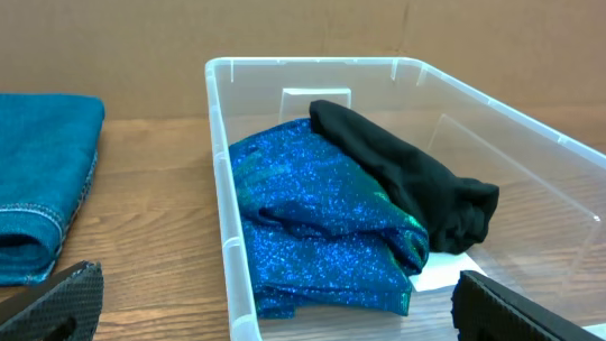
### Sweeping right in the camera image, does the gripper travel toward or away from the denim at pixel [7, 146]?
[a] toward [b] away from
[b]

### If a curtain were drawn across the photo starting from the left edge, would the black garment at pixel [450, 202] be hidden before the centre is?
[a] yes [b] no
[b]

